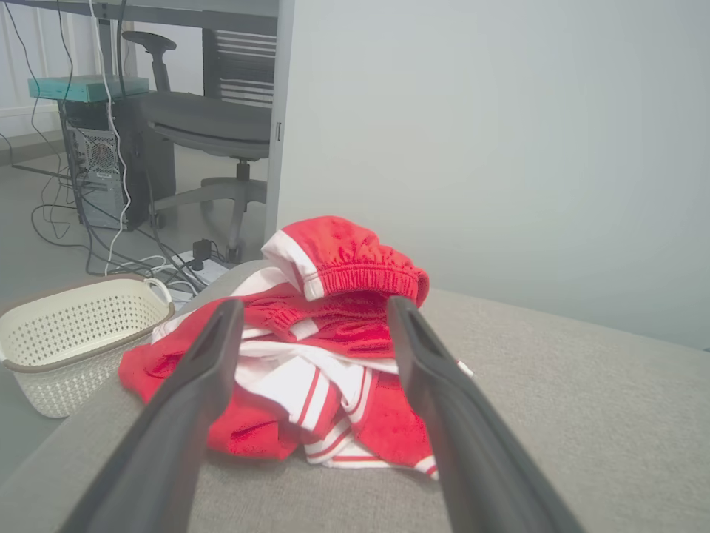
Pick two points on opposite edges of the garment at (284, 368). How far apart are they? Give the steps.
Real span ~ 15.3 cm
Opposite edges: (274, 458), (302, 221)
Apparent span = sqrt((302 - 274)**2 + (458 - 221)**2) = 239 px
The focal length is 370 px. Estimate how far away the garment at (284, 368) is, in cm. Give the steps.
Distance from the camera = focal length * real span / apparent span = 370 * 15.3 / 239 = 23.7 cm
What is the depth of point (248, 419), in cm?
22.8
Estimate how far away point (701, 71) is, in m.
0.493
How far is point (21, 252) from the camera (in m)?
1.188
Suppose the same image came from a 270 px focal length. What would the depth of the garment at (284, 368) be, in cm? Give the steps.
Distance from the camera = focal length * real span / apparent span = 270 * 15.3 / 239 = 17.3 cm
